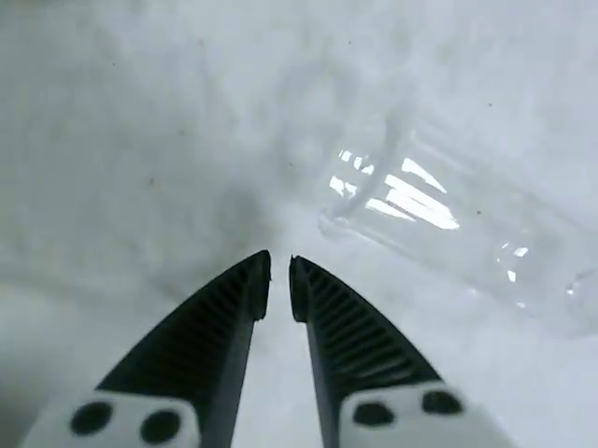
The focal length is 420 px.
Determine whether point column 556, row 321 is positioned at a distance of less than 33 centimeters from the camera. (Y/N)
Y

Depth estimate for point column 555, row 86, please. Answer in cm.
I'd estimate 15.3 centimeters.

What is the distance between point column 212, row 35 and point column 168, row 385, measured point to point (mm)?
My estimate is 96 millimeters.

